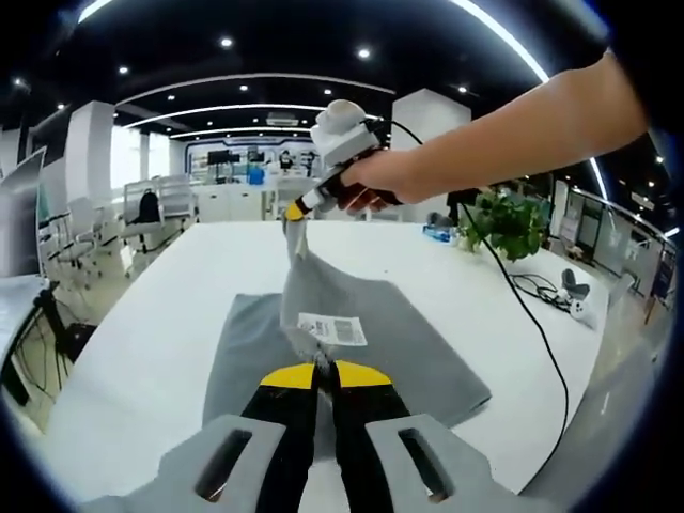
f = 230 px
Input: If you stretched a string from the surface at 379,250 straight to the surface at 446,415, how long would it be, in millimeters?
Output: Approximately 622 mm.
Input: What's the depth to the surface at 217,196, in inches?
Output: The camera is 93.6 in from the surface at 217,196.
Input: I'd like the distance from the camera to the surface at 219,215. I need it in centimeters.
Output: That's 246.2 cm.
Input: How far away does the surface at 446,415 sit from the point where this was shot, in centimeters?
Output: 21.5 cm.
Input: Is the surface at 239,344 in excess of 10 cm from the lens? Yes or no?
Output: Yes.
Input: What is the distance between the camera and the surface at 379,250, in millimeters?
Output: Maybe 791 mm.
